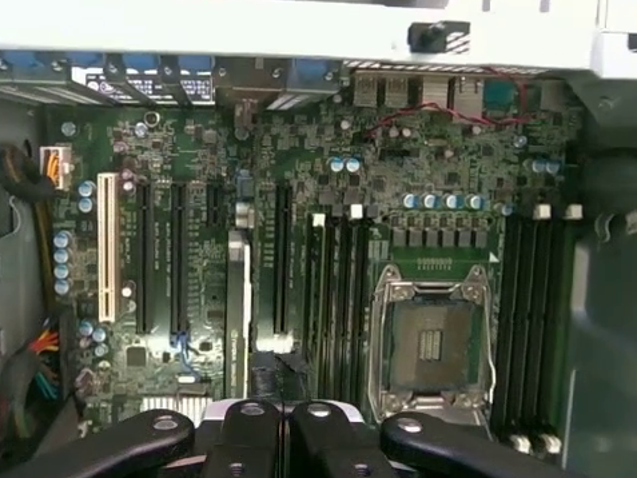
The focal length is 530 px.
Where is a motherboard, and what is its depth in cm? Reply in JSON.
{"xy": [327, 232], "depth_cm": 31.2}
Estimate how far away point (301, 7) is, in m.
0.158
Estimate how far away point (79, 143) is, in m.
0.305
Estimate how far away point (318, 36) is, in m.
0.159
